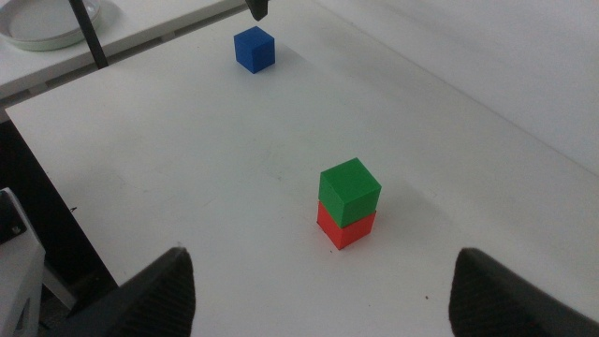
What does the blue cube measure across? Answer in a sentence. I'd say 0.077 meters.
